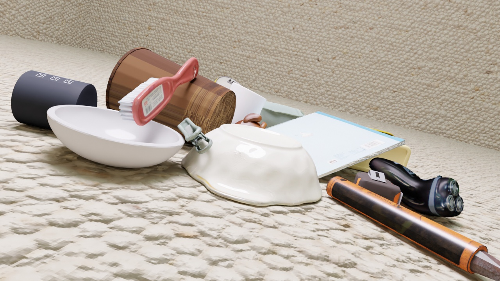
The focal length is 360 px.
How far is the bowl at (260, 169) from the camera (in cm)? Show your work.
Opposite edges: (181, 159), (321, 195)
Actual size ≈ 19.1 cm
Size in the image = √((321 − 181)² + (195 − 159)²) = 145 px
Depth = focal length × actual size ÷ size in the image = 360 × 19.1 ÷ 145 = 47.4 cm
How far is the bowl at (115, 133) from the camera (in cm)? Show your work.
Opposite edges: (46, 111), (181, 148)
Actual size ≈ 16.2 cm
Size in the image = √((181 − 46)² + (148 − 111)²) = 140 px
Depth = focal length × actual size ÷ size in the image = 360 × 16.2 ÷ 140 = 41.7 cm
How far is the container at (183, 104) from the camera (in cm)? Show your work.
Opposite edges: (111, 73), (234, 114)
Actual size ≈ 20.8 cm
Size in the image = √((234 − 111)² + (114 − 73)²) = 130 px
Depth = focal length × actual size ÷ size in the image = 360 × 20.8 ÷ 130 = 57.6 cm
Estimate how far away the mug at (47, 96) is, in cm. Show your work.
Opposite edges: (14, 86), (97, 105)
Actual size ≈ 11.6 cm
Size in the image = √((97 − 14)² + (105 − 86)²) = 85 px
Depth = focal length × actual size ÷ size in the image = 360 × 11.6 ÷ 85 = 49.1 cm
